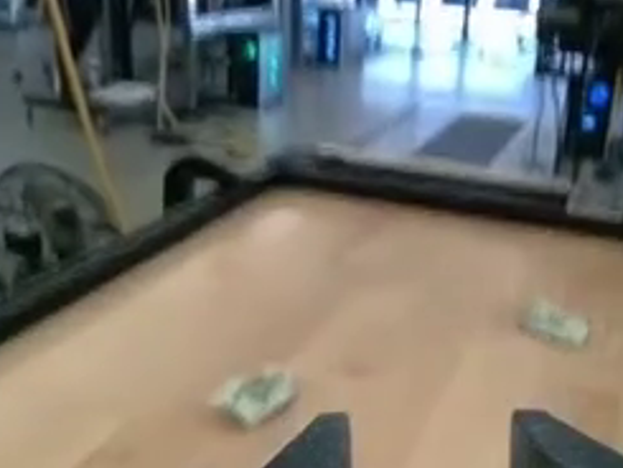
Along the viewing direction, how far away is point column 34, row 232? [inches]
72.0 inches
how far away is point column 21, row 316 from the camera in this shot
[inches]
19.9 inches
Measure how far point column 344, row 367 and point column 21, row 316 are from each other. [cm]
19.9 centimetres
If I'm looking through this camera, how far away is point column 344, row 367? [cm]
47.6 centimetres
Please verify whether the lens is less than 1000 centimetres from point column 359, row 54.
yes
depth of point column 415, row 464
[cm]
38.7 centimetres
